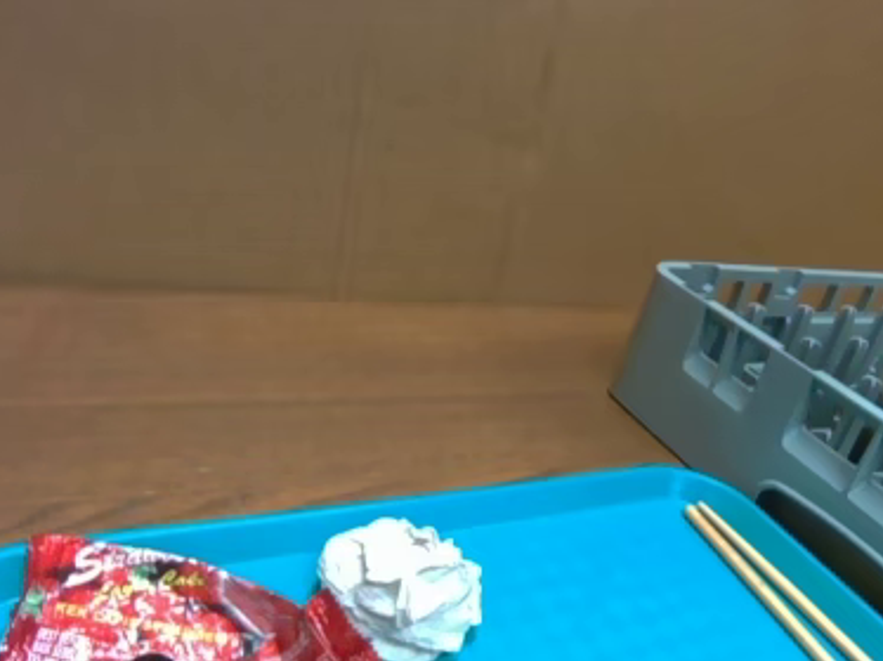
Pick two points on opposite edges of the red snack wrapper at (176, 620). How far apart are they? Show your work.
Actual size ≈ 11.3 cm
Edge pixels: (11, 617), (349, 624)
Apparent size = sqrt((349 - 11)^2 + (624 - 617)^2) = 338 px
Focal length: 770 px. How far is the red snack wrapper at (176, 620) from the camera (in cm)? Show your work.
Depth = focal length * actual size / apparent size = 770 * 11.3 / 338 = 25.7 cm
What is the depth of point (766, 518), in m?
0.452
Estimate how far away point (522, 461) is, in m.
0.477
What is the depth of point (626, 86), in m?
0.636
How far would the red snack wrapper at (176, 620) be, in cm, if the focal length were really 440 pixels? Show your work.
Depth = focal length * actual size / apparent size = 440 * 11.3 / 338 = 14.7 cm
